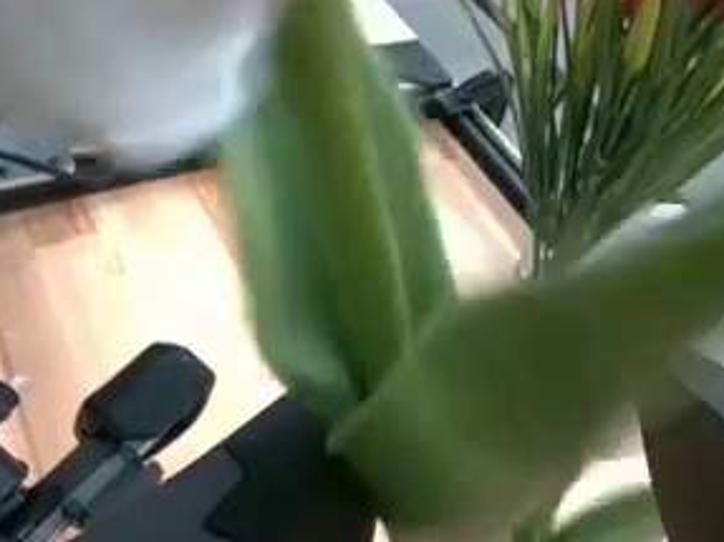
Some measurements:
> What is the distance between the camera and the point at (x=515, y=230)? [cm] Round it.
59 cm
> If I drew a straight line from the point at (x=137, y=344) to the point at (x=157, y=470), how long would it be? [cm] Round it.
18 cm
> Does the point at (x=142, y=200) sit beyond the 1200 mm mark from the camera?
Nope
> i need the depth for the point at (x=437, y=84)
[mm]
658 mm
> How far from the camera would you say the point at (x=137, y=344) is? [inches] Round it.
19 in
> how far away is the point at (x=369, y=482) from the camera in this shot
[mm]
85 mm
